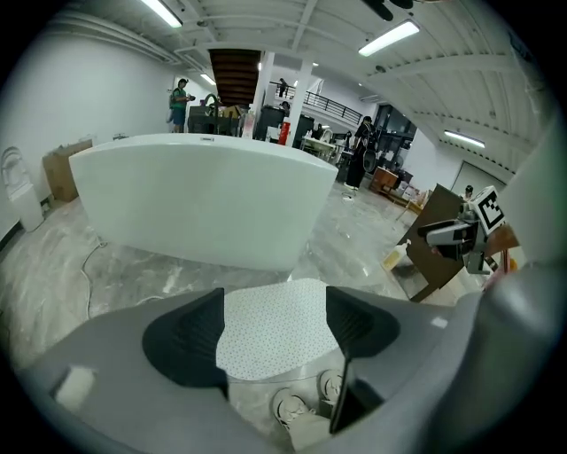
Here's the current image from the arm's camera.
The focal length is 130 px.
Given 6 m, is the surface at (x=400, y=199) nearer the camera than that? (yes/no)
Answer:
yes
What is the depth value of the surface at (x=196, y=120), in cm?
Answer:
About 200.2 cm.
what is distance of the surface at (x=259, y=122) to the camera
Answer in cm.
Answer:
It's 274.7 cm away.
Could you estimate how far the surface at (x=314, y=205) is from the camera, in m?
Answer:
Roughly 0.492 m.
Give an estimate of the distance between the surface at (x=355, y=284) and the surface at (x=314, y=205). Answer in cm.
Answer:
They're about 62.1 cm apart.
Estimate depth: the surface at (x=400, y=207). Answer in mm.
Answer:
Close to 3224 mm.
